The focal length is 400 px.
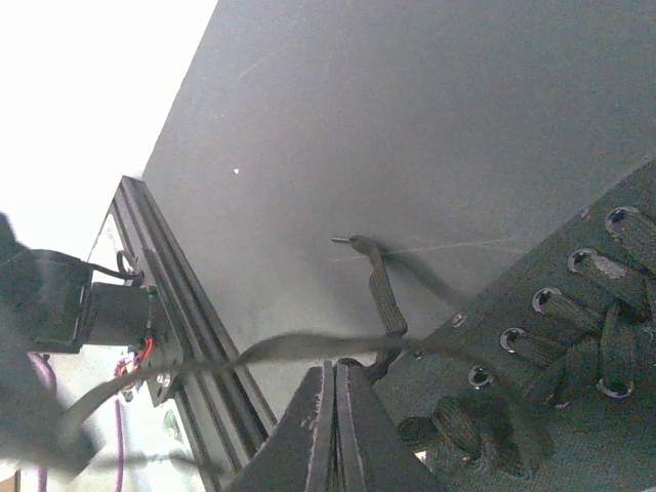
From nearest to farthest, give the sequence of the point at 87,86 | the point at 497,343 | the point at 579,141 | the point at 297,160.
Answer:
the point at 497,343 < the point at 579,141 < the point at 297,160 < the point at 87,86

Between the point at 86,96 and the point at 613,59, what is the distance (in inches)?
23.75

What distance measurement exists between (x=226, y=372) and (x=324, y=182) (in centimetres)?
17.5

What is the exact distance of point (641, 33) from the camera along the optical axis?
16.6 centimetres

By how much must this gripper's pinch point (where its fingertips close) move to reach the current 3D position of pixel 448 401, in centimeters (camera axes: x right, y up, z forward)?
(3.7, -1.6, 3.1)

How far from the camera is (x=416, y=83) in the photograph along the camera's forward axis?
0.815ft

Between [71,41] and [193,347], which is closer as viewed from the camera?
[193,347]

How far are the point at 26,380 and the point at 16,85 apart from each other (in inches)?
21.35

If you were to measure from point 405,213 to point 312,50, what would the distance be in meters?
0.19

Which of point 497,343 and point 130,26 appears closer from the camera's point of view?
point 497,343

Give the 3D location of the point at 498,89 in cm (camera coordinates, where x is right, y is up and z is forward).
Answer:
(9.1, 8.2, 20.7)

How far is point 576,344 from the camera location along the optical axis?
11.6cm

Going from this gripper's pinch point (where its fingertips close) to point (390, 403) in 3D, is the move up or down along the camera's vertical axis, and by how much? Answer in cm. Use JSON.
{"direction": "down", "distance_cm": 2.6}

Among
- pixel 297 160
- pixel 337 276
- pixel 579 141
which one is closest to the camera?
pixel 579 141

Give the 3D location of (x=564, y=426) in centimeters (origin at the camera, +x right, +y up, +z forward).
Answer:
(7.5, -5.6, 12.4)

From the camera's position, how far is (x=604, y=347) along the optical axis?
0.11m

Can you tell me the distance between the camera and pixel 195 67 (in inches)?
20.97

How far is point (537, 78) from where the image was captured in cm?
19.3

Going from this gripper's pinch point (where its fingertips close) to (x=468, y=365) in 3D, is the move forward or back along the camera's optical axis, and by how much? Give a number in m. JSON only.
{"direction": "forward", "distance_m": 0.042}

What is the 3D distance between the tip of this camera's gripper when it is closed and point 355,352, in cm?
14.4

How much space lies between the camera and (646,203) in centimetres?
11.7

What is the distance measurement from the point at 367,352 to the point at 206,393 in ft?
0.59

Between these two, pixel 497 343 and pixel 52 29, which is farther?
pixel 52 29

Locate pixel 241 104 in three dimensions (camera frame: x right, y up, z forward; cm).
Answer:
(-8.5, 14.8, 41.2)

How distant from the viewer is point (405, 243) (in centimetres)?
22.9

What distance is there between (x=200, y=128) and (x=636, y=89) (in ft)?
1.39

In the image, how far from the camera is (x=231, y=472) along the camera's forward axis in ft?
0.96
